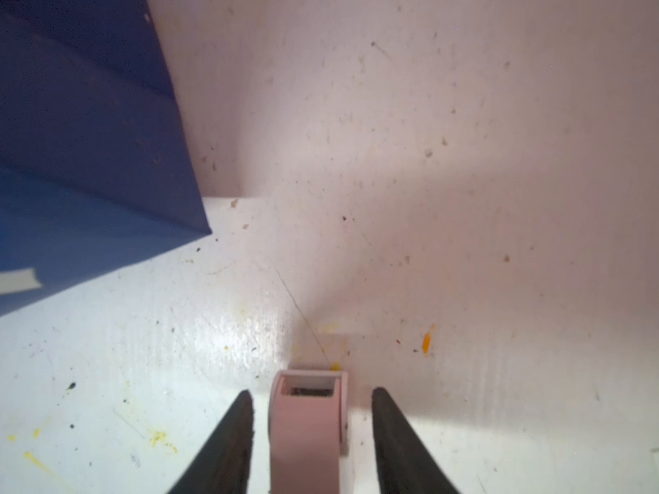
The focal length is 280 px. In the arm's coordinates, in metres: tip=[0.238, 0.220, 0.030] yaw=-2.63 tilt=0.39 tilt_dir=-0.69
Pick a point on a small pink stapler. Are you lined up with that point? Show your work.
Small pink stapler: pixel (305, 427)
Going straight down, the gripper lands at: (317, 404)
Gap right in the image ~ -0.002 m
Gap up in the image ~ -0.001 m
Image right, in the arm's axes = (cos(yaw), sin(yaw)) = (cos(-2.63), sin(-2.63)) = (-0.872, -0.490)
Image up, in the arm's axes = (-sin(yaw), cos(yaw)) = (0.490, -0.872)
Move = gap right * image right + gap up * image up = -0.002 * (-0.872, -0.490) + (-0.001) * (0.490, -0.872) = (0.001, 0.002) m
Target = tip + move = (0.238, 0.220) + (0.001, 0.002) = (0.239, 0.222) m
Distance to move = sqrt(0.001**2 + 0.002**2) = 0.002 m
Lined up (within 0.02 m)? 0.002 < 0.02, so yes
